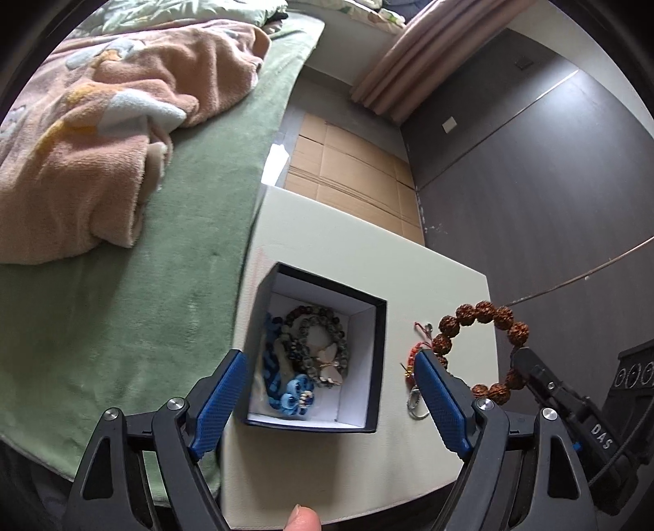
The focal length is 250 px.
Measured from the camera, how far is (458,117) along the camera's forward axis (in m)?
0.989

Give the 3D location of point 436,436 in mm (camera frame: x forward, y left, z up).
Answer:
(262, -140, -198)

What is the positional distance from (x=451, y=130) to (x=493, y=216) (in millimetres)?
614

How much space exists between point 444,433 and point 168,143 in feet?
1.023

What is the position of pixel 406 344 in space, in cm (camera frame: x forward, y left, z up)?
(28.8, -9.4, -7.3)

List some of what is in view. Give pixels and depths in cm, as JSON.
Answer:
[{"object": "bed", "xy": [122, 286], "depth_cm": 16.1}]

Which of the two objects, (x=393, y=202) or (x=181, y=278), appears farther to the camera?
(x=393, y=202)

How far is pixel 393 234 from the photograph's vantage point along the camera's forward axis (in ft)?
1.123

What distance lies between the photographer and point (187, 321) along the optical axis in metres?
0.185

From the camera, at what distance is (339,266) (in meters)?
0.278

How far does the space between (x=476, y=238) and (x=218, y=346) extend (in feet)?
3.129

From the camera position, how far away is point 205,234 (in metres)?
0.216

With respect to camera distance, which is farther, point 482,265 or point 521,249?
point 482,265

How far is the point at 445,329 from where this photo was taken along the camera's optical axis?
18.7 centimetres

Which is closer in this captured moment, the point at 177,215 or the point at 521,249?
the point at 177,215

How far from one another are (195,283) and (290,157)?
87.2 cm

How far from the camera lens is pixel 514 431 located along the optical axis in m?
0.055

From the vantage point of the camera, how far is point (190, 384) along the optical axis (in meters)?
0.168
